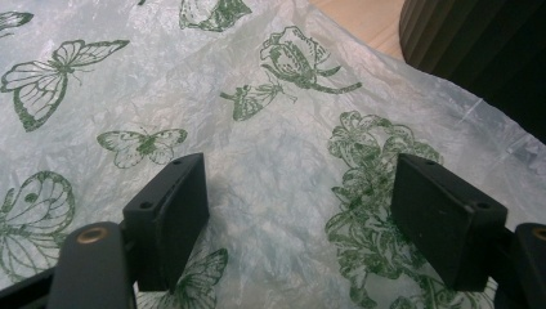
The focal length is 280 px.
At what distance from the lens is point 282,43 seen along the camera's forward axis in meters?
0.15

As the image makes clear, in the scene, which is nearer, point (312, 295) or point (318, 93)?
point (312, 295)

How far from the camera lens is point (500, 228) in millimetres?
63

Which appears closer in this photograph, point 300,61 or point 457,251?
point 457,251

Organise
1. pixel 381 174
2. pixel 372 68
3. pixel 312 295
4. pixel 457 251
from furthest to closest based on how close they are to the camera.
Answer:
1. pixel 372 68
2. pixel 381 174
3. pixel 312 295
4. pixel 457 251

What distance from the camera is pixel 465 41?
113 mm

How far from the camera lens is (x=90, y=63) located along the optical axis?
0.14 metres

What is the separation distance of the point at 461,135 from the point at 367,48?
0.203 feet

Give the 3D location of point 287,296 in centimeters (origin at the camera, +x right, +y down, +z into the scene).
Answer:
(0.5, 4.9, 9.5)

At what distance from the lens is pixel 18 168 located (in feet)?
0.37

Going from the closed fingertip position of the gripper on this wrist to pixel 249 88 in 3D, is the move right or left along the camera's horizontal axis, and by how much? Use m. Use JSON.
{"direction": "left", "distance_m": 0.021}

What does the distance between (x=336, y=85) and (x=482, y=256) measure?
3.75 inches

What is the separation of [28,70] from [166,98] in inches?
2.86

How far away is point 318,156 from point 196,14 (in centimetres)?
10.0

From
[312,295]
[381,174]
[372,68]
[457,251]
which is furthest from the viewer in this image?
[372,68]

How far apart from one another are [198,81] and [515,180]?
5.69 inches

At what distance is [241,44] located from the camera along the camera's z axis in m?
0.15

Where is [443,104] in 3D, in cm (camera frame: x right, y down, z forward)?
(7.9, -2.3, 12.9)

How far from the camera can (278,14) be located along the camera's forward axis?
5.81 inches

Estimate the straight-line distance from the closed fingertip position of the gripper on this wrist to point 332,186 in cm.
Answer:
1.5

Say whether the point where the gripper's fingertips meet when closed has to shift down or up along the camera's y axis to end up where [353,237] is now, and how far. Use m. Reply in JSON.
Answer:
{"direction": "down", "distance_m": 0.024}

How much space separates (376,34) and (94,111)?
0.15 metres

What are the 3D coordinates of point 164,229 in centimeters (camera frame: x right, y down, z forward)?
(-2.5, 1.7, 6.4)

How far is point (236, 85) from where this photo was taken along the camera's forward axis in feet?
0.45

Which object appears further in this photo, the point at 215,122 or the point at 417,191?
the point at 215,122

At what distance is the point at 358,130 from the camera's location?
12.6 cm

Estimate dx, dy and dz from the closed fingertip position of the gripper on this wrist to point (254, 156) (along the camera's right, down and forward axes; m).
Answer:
(-0.018, -0.007, 0.006)
